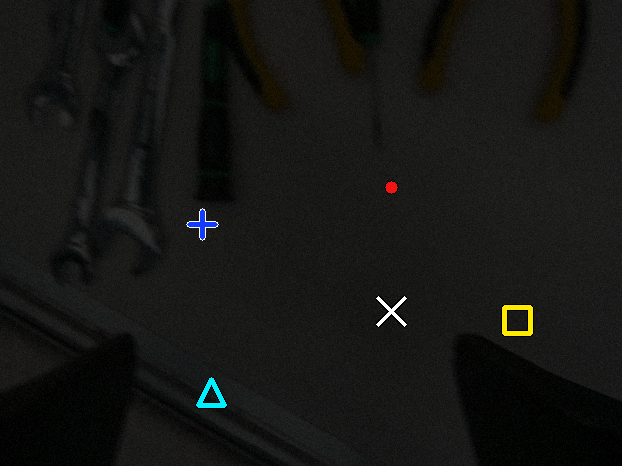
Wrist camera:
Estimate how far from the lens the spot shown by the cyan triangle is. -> About 286 mm from the camera.
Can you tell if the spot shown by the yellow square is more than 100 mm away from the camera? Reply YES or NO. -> YES
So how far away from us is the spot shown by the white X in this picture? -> I'd estimate 272 mm.
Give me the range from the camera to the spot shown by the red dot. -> I'd estimate 269 mm.
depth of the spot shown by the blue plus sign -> Depth: 280 mm.
